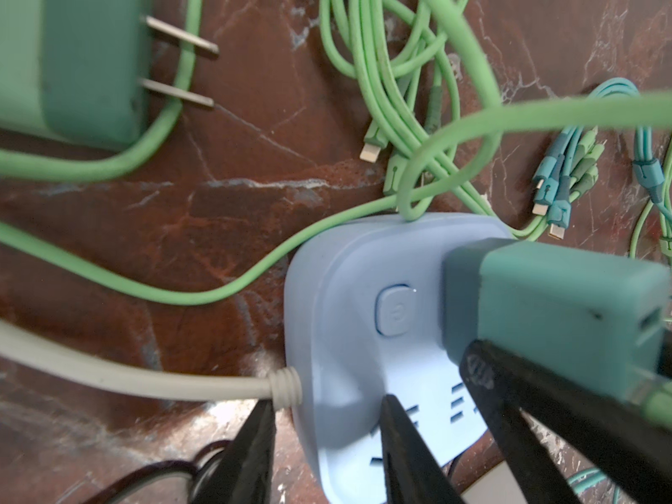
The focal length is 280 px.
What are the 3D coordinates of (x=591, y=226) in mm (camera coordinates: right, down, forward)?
(192, -18, 217)

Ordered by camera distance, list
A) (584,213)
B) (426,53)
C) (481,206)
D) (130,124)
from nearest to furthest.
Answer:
(130,124)
(426,53)
(481,206)
(584,213)

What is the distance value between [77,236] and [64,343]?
0.094 feet

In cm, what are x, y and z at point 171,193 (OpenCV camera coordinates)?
(-5.0, -1.6, 8.4)

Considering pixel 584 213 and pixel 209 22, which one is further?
pixel 584 213

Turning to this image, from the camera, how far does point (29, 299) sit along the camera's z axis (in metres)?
0.07

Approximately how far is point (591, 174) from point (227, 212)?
0.752 feet

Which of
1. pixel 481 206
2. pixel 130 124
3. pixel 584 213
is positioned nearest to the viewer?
pixel 130 124

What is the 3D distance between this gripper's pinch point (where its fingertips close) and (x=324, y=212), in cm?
6.7

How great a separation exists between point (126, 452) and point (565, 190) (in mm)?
238

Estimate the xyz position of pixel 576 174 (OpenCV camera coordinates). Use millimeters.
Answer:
(152, -46, 183)

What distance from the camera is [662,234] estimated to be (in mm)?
287

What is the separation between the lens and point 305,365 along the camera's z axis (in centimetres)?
8.6

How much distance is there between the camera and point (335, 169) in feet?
0.36

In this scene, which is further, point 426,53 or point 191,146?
point 426,53

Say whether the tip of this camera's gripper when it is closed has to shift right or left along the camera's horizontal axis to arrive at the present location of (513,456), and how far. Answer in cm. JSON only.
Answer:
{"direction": "right", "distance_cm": 5.1}

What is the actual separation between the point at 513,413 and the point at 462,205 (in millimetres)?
94

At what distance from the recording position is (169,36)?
69 millimetres

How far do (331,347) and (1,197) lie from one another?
9.2cm

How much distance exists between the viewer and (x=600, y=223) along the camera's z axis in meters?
0.22

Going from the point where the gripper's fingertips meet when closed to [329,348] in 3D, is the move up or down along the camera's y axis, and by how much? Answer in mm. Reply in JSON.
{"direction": "up", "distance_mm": 24}

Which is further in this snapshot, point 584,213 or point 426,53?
point 584,213

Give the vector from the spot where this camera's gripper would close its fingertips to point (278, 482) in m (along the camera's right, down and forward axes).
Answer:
(-0.021, 0.039, 0.023)

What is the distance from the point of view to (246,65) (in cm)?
8.9

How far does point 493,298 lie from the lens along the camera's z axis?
8.2 cm

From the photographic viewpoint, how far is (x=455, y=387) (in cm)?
11.1
